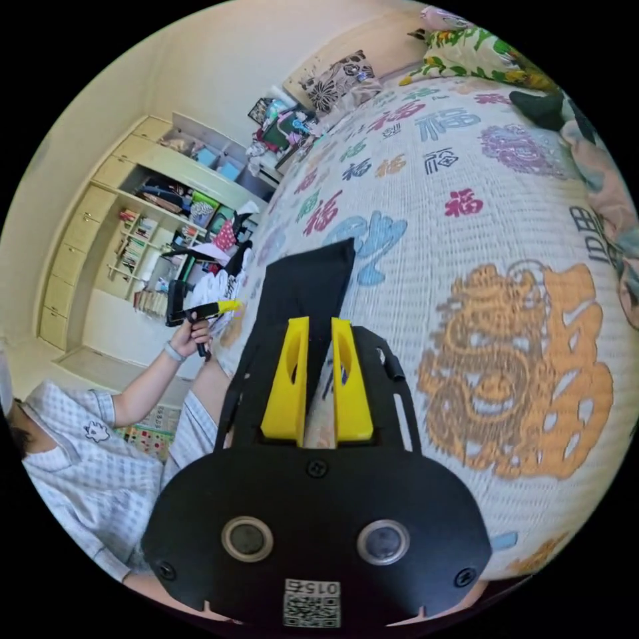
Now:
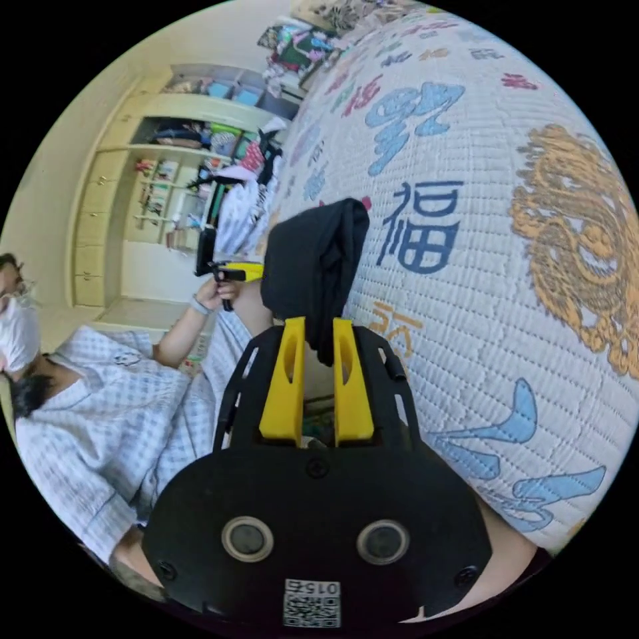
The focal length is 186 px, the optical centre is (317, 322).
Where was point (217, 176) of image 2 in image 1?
[190, 249]
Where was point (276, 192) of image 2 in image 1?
[243, 286]
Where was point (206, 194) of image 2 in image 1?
[179, 261]
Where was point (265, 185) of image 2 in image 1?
[234, 276]
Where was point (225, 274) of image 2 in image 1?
moved
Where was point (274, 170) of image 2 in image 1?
[243, 262]
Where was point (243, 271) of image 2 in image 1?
moved
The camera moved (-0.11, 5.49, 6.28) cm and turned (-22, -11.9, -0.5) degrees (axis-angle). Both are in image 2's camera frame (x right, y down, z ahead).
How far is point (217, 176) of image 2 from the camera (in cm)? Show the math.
In image 1: (190, 249)
Lens distortion: too large to triangulate
Estimated depth ≈ 89.5 cm
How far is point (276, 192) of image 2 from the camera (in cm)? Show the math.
In image 1: (243, 286)
Lens distortion: too large to triangulate
Estimated depth ≈ 50.8 cm
